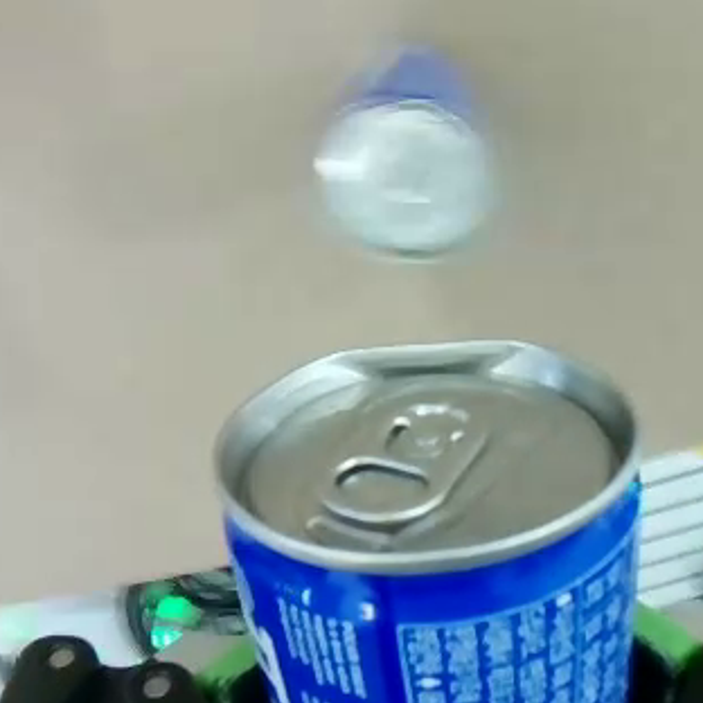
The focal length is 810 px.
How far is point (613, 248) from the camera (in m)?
0.398
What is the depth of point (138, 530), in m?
0.455
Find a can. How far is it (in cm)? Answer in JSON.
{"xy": [433, 501], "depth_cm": 8.4}
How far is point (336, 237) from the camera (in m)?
0.383
